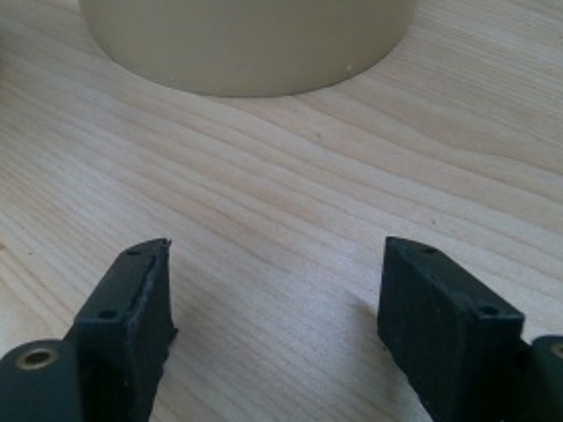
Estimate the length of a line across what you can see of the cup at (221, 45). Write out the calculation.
Physical size ~ 10.5 cm
Opposite edges: (100, 45), (392, 45)
Size in pixels = 392 - 100 = 292 px
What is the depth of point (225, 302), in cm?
11.1
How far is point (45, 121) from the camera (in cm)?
14.5
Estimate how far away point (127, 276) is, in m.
0.076
